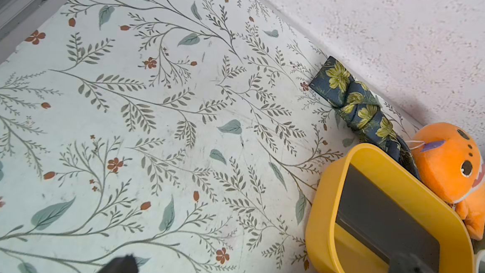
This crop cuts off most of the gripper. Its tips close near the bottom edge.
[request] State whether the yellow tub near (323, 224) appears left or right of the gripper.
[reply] right
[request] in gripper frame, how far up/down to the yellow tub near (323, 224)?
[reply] down: 150 millimetres
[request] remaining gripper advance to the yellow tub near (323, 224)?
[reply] approx. 157 millimetres
